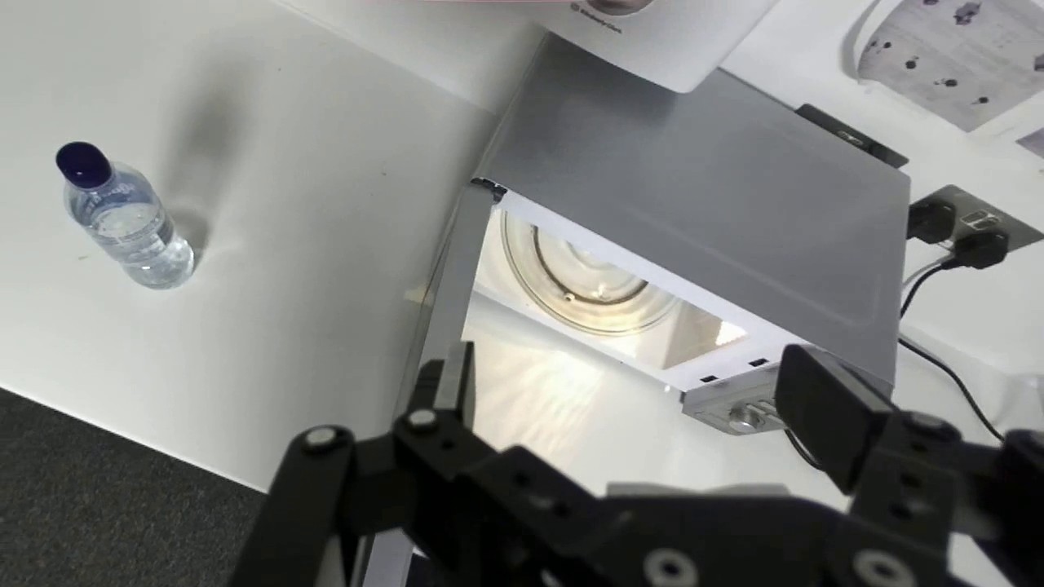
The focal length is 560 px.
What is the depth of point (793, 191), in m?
0.584
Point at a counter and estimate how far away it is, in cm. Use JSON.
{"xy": [310, 325], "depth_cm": 64.1}
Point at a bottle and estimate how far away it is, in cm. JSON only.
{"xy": [134, 223], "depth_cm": 48.7}
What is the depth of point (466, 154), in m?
0.774
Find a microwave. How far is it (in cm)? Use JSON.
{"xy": [701, 204], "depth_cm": 54.3}
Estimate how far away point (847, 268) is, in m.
0.566
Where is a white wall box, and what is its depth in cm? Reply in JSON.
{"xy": [684, 41], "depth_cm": 48.7}
